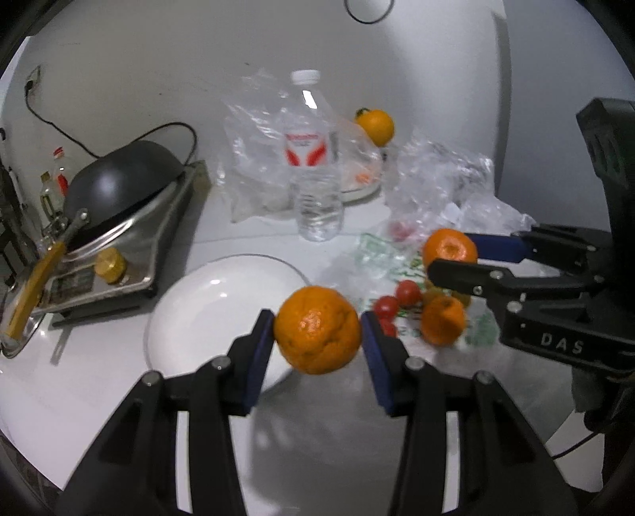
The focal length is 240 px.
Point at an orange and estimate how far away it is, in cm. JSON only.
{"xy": [316, 325], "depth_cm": 9.9}
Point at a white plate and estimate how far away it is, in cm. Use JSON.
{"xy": [214, 305], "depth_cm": 25.0}
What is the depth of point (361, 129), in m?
0.368
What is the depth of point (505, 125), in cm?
60.2
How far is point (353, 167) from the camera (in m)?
0.382
